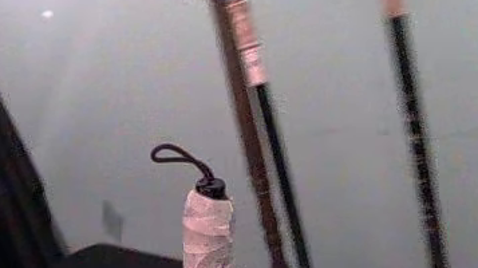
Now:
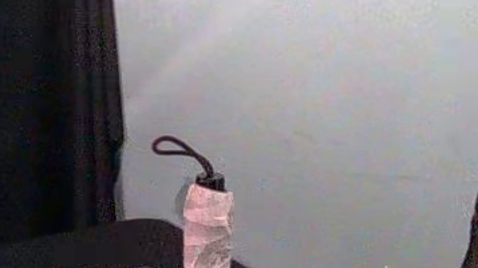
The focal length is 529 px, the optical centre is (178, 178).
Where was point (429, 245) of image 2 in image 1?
hidden
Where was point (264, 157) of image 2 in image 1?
[152, 163]
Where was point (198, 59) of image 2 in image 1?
[71, 97]
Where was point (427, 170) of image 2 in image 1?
hidden
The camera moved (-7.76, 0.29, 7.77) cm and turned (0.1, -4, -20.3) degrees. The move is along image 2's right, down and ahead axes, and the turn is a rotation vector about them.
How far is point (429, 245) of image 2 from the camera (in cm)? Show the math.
Same point in image 1: hidden, so can't triangulate
Estimated depth ~ 45.3 cm
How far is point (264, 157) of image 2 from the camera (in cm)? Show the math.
Same point in image 1: (152, 163)
Lens distortion: small
With the camera's turn undone = (152, 163) rotated by (-0.1, 4, 20.3) degrees = (195, 162)
Parallax in x = 195 - 264 = -69 px
Pixels from centre = 195 - 178 = 17 px
Depth = (focal length * move right - pixels from centre * move ahead) / parallax = (529 * (-7.76) - 17 * 7.77) / (-69) = (-4105.04 - 132.09) / (-69) = -4237.13 / (-69) = 61.4 cm
